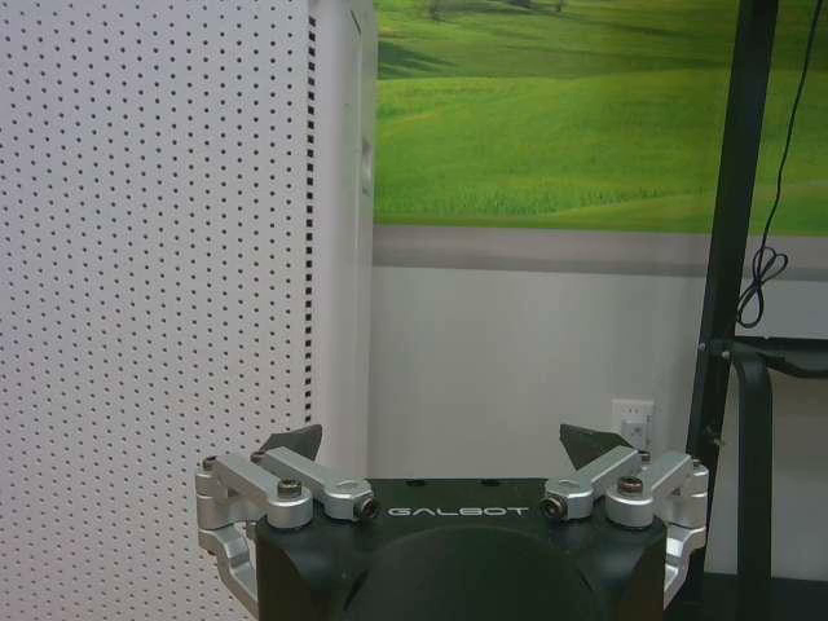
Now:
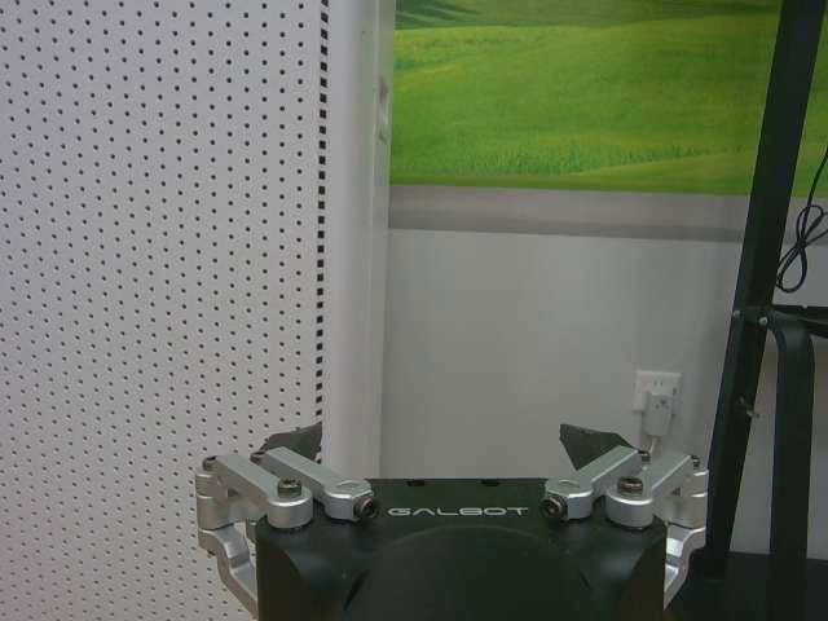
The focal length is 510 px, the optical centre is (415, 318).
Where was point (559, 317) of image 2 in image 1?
[537, 349]
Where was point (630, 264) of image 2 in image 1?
[603, 298]
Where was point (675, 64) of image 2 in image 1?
[640, 113]
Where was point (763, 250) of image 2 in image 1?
[724, 287]
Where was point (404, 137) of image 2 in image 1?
[387, 179]
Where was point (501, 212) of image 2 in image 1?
[480, 250]
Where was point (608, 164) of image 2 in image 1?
[580, 205]
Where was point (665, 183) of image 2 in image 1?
[633, 222]
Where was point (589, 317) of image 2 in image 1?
[565, 349]
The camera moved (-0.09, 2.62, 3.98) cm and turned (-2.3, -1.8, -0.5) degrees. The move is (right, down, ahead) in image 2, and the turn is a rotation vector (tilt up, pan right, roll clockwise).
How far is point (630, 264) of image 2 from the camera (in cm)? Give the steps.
In image 1: (603, 298)
Lens distortion: small
Without the rotation = (603, 298) rotated by (2.3, 1.8, 0.5) degrees = (622, 279)
Parallax in y = 279 - 264 = 15 px
Pixels from centre = 279 - 318 = -39 px
Depth = (focal length * move down - pixels from centre * move ahead) / parallax = (510 * 2.62 - (-39) * 3.98) / 15 = (1336.2 - (-155.22)) / 15 = 1491.42 / 15 = 99.4 cm
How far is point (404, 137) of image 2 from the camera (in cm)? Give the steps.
In image 1: (387, 179)
Lens distortion: small
Without the rotation = (387, 179) rotated by (2.3, 1.8, 0.5) degrees = (404, 157)
Parallax in y = 157 - 137 = 20 px
Pixels from centre = 157 - 318 = -161 px
Depth = (focal length * move down - pixels from centre * move ahead) / parallax = (510 * 2.62 - (-161) * 3.98) / 20 = (1336.2 - (-640.78)) / 20 = 1976.98 / 20 = 98.8 cm
